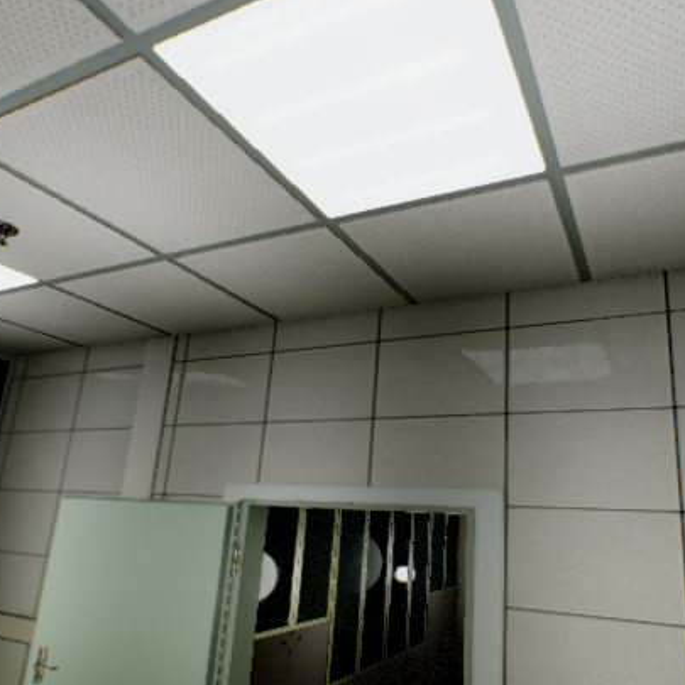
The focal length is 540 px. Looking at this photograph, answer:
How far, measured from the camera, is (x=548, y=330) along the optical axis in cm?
283

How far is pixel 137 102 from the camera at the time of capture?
1.95m

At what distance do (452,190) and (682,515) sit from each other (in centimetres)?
176

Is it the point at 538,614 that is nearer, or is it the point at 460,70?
the point at 460,70

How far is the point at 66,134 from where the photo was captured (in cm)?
215

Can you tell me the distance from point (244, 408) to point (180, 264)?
111 cm

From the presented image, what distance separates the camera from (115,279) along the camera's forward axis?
3.39m

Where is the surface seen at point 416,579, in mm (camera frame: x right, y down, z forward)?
(883, 2784, 6051)

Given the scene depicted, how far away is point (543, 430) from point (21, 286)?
327 centimetres

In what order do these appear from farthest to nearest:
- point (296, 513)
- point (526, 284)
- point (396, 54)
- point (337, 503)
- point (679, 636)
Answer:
1. point (296, 513)
2. point (337, 503)
3. point (526, 284)
4. point (679, 636)
5. point (396, 54)

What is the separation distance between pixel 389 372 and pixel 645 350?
1.42 metres

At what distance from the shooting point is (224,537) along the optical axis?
11.2 ft

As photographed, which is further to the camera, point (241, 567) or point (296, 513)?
point (296, 513)

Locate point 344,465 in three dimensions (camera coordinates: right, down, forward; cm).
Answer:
(2, 76, 323)

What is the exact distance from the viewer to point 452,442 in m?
2.92

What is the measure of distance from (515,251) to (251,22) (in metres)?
1.51

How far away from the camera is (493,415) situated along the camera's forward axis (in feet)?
9.33

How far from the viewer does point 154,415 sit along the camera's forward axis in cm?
417

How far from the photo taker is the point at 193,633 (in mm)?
3278

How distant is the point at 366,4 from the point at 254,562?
10.2 ft

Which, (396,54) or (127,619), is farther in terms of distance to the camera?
(127,619)

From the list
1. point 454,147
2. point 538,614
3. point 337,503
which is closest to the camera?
point 454,147

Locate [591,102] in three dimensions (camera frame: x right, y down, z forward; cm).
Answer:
(78, -74, 167)
